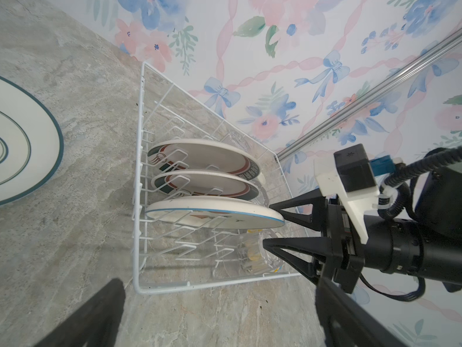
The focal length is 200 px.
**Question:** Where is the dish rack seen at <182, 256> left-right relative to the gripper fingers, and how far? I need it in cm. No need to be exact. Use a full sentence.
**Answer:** Lining my fingers up with the dish rack seen at <182, 256> takes a sideways move of 6 cm to the left.

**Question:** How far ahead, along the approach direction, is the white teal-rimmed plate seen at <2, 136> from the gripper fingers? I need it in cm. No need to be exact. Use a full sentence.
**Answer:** Only counting the approach direction, the white teal-rimmed plate seen at <2, 136> is forward of the fingertip plane by 17 cm.

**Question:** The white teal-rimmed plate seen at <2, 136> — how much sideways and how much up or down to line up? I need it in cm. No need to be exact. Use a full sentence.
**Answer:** Lining the jaws up with the white teal-rimmed plate seen at <2, 136> requires a translation of 26 cm to the left and 2 cm up.

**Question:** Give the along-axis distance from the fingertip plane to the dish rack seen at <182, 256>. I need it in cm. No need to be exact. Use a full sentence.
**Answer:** Only counting the approach direction, the dish rack seen at <182, 256> is forward of the fingertip plane by 19 cm.

